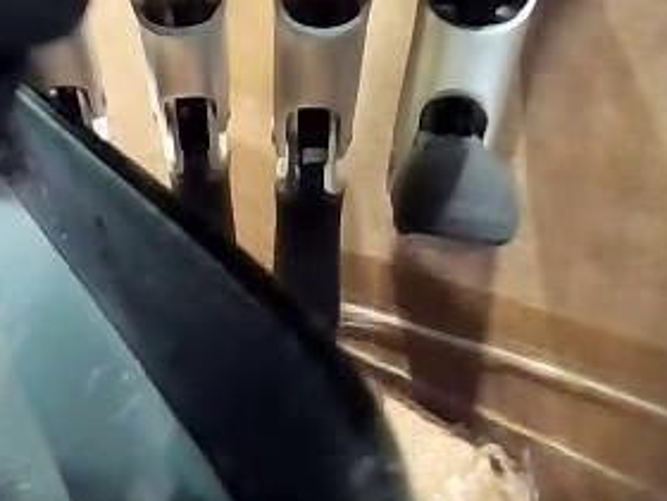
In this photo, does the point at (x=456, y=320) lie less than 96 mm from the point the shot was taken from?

nope

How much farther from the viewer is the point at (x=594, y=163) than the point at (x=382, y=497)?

115 mm

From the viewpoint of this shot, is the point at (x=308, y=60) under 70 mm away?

nope

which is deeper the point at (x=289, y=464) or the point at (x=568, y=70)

the point at (x=568, y=70)

